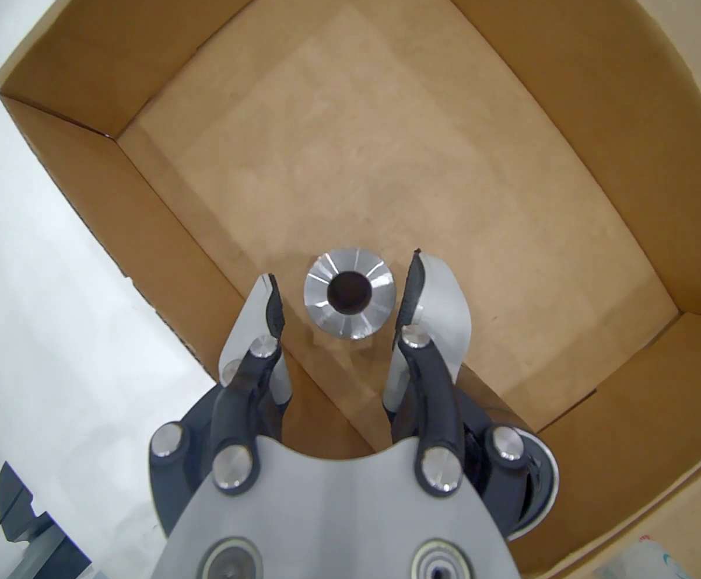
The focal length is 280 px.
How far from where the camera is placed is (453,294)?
0.329 feet

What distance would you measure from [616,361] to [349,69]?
234 mm

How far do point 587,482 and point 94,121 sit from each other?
319 millimetres

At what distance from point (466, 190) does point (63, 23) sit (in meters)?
0.199

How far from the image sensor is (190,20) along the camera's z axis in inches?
5.01

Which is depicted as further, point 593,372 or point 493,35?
point 593,372

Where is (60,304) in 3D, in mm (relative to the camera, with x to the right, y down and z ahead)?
(-196, 11, 176)

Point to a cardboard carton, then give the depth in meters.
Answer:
[365,124], 0.148 meters

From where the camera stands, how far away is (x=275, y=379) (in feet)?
0.285

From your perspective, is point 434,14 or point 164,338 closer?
point 434,14

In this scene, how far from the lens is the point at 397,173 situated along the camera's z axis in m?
0.151

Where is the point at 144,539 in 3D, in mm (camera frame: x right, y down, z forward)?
(-156, 189, 199)

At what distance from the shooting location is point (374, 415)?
6.74 inches

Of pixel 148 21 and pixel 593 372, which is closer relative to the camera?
pixel 148 21

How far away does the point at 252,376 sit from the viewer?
7.9 cm

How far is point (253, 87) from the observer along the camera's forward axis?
14.8cm

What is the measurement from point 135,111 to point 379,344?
0.198 metres

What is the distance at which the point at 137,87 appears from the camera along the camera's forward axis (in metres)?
0.138
